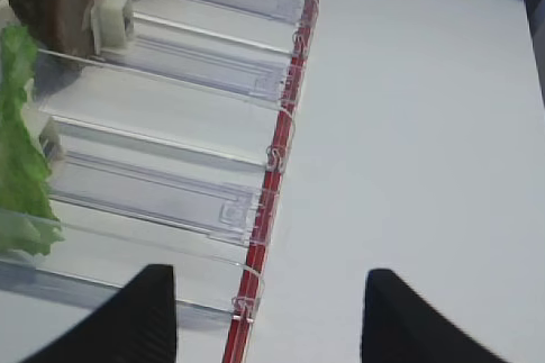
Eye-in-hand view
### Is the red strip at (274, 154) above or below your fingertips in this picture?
In the picture, the red strip at (274, 154) is above the fingertips.

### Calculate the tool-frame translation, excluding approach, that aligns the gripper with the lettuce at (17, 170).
It's 4.7 in to the left and 0.8 in down.

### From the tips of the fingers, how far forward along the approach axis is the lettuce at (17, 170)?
5.3 in along the approach axis.

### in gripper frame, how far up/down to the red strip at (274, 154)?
The gripper should go 2.0 in down.

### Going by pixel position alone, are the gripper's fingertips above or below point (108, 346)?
The gripper's fingertips appear above point (108, 346) in the picture.

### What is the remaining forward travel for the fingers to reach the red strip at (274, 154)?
9.7 in forward.

